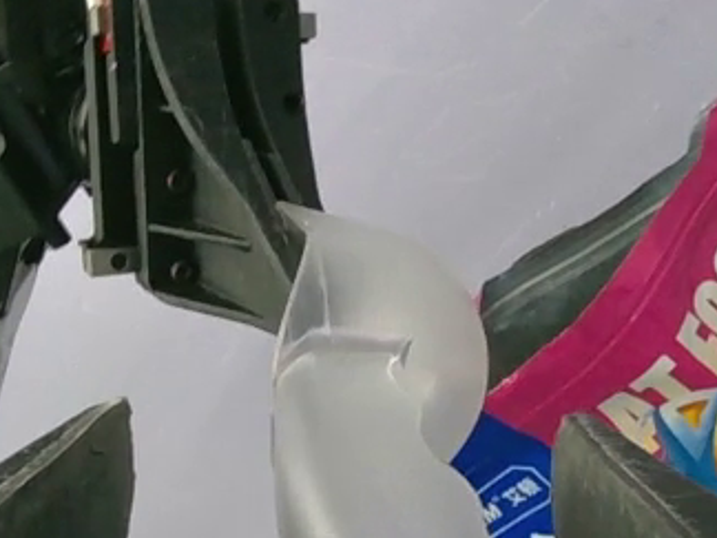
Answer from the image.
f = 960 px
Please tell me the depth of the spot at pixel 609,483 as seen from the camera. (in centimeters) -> 11 centimeters
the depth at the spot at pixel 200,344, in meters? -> 0.84 meters
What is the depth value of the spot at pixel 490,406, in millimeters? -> 380 millimeters
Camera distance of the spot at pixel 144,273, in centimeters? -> 31 centimeters
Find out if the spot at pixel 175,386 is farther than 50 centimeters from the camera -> yes
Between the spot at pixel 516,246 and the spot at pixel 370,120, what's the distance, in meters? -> 0.17 meters
